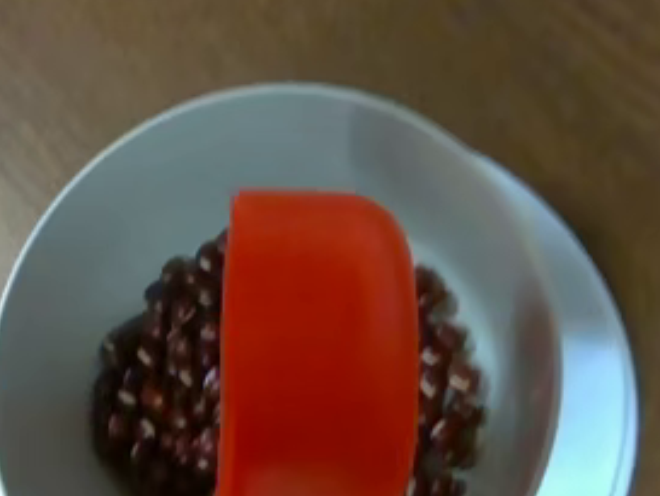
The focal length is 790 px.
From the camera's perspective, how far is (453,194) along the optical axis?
0.172m

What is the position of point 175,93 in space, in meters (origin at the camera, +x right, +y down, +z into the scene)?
(-0.056, -0.056, 0.285)

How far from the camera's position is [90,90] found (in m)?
0.293

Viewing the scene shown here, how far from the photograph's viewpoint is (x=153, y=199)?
0.191 meters

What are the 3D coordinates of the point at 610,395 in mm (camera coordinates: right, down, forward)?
(63, 34, 185)

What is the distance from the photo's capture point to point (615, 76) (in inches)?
9.89

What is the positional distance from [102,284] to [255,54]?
0.123m

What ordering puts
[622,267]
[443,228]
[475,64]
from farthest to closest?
[475,64]
[622,267]
[443,228]

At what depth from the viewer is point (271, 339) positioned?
0.113 meters

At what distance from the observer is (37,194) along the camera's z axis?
28.4 centimetres

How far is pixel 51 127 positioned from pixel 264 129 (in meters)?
0.144

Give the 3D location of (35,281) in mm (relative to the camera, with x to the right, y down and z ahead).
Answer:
(-68, 8, 176)

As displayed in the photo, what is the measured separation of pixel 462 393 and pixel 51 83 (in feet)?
0.670

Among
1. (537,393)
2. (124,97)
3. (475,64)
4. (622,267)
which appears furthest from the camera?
(124,97)

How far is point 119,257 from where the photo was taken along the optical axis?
0.192 m

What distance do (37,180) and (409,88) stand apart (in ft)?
0.453

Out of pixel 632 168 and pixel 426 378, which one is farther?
pixel 632 168

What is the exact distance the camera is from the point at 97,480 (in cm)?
18.0

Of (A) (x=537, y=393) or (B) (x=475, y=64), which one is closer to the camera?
(A) (x=537, y=393)

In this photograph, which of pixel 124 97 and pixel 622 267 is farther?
pixel 124 97

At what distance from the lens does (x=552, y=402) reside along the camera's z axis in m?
0.142

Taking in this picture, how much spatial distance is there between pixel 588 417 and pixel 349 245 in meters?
0.092

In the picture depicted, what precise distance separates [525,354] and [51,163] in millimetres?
196
